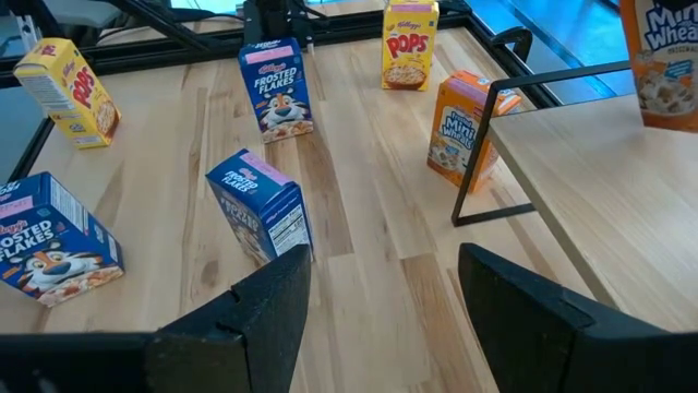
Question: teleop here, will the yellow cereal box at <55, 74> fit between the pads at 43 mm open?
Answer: Nope.

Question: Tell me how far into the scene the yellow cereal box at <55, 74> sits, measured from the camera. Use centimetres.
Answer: 42.0 cm from the camera.

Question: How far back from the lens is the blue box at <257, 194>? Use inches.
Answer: Roughly 10.9 in.

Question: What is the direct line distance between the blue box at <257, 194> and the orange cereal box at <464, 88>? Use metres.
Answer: Roughly 0.230 m in a straight line.

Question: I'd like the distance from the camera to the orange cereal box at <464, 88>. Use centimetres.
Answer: The orange cereal box at <464, 88> sits about 35.8 cm away.

